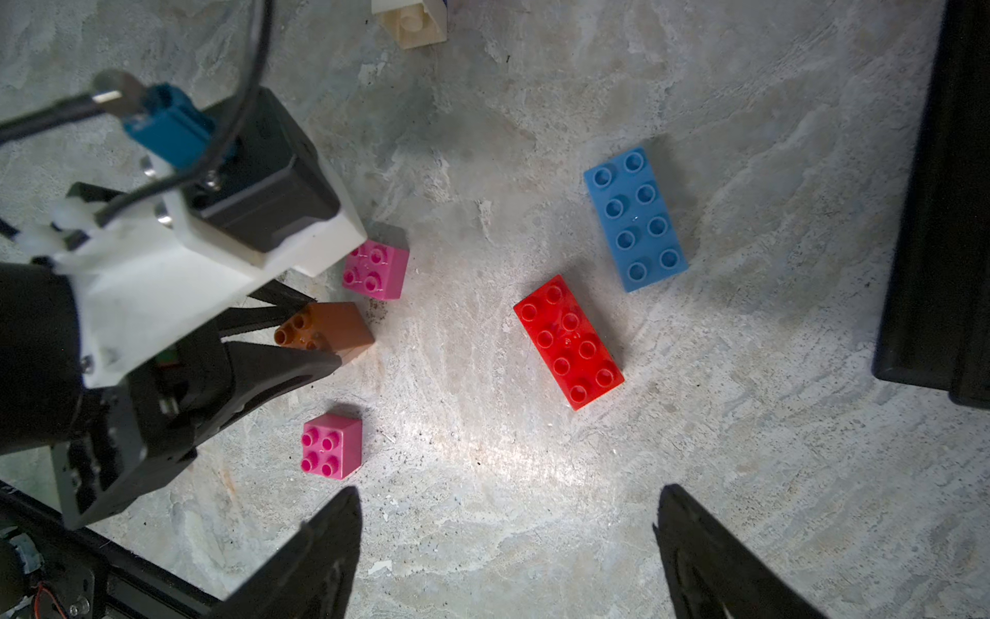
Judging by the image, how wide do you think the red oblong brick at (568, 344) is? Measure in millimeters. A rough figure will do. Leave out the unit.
31
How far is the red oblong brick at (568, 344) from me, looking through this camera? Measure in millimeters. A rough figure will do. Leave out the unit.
185
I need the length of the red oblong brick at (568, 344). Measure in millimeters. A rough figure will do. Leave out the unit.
62
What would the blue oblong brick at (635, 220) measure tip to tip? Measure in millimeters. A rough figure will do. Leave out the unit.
62
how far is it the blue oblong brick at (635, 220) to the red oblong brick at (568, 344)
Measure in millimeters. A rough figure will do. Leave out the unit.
67
